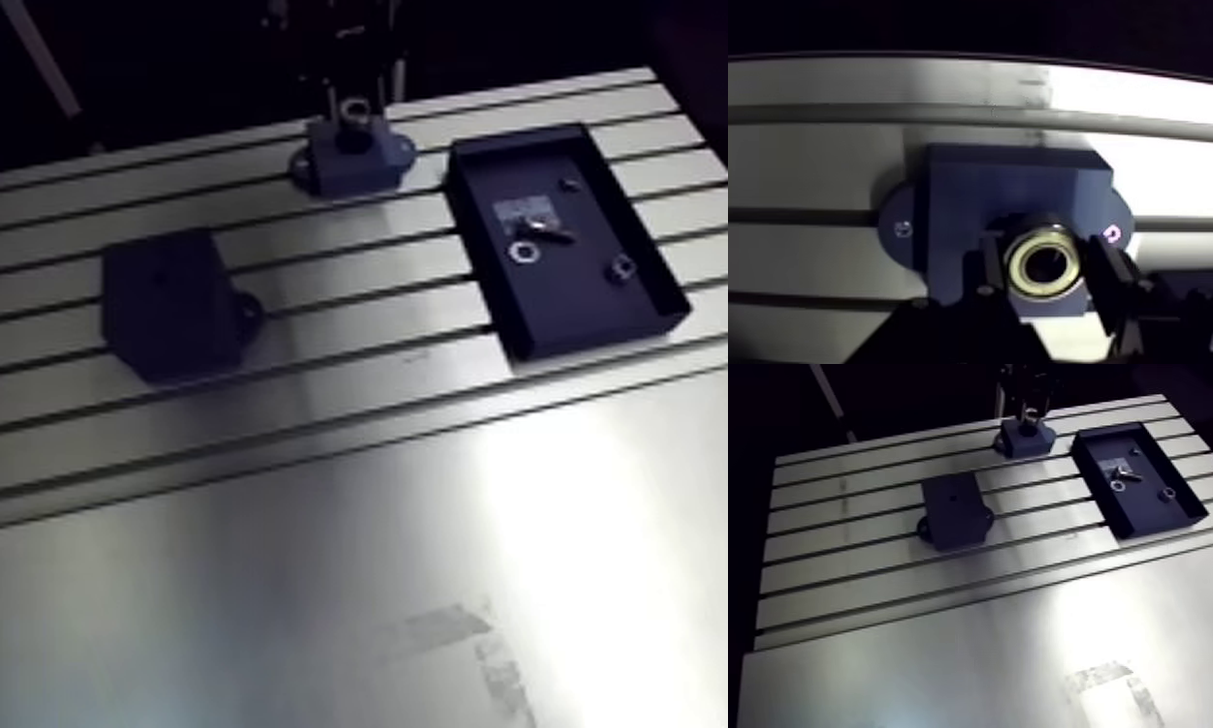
How far does the camera sit from the spot at (943, 109)? In inches, please.
8.0 inches
From where this photo was taken, how far away is the spot at (773, 274)? In inches, please.
8.9 inches
Measure the straight-line distance from the spot at (873, 120) to the spot at (1023, 150). In inches, please.
2.6 inches
